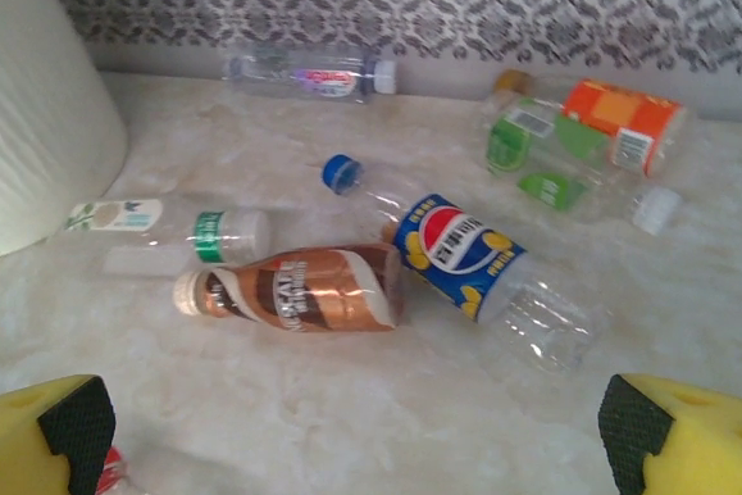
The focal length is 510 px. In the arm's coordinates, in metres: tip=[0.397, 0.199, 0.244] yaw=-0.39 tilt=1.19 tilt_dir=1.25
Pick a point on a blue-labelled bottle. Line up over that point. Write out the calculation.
Blue-labelled bottle: pixel (464, 255)
Going straight down, the gripper lands: below the picture
Offset right in the picture ≈ 0.042 m
Offset up in the picture ≈ 0.155 m
Picture right, in the arm's axes = (cos(yaw), sin(yaw)) = (cos(-0.39), sin(-0.39)) = (0.925, -0.380)
Picture up, in the arm's axes = (-sin(yaw), cos(yaw)) = (0.380, 0.925)
Move = offset right * picture right + offset up * picture up = 0.042 * (0.925, -0.380) + 0.155 * (0.380, 0.925) = (0.098, 0.127) m
Goal = tip + move = (0.397, 0.199) + (0.098, 0.127) = (0.495, 0.326) m
Distance to move = sqrt(0.098^2 + 0.127^2) = 0.160 m
Lined up before moving (within 0.02 m)? 0.160 >= 0.02, so no
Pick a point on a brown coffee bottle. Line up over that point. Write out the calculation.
Brown coffee bottle: pixel (297, 291)
Going straight down, the gripper lands: below the picture
Offset right in the picture ≈ -0.064 m
Offset up in the picture ≈ 0.141 m
Picture right, in the arm's axes = (cos(yaw), sin(yaw)) = (cos(-0.39), sin(-0.39)) = (0.925, -0.380)
Picture up, in the arm's axes = (-sin(yaw), cos(yaw)) = (0.380, 0.925)
Move = offset right * picture right + offset up * picture up = -0.064 * (0.925, -0.380) + 0.141 * (0.380, 0.925) = (-0.006, 0.155) m
Goal = tip + move = (0.397, 0.199) + (-0.006, 0.155) = (0.391, 0.354) m
Distance to move = sqrt((-0.006)^2 + 0.155^2) = 0.155 m
Lined up before moving (within 0.02 m)? 0.155 >= 0.02, so no
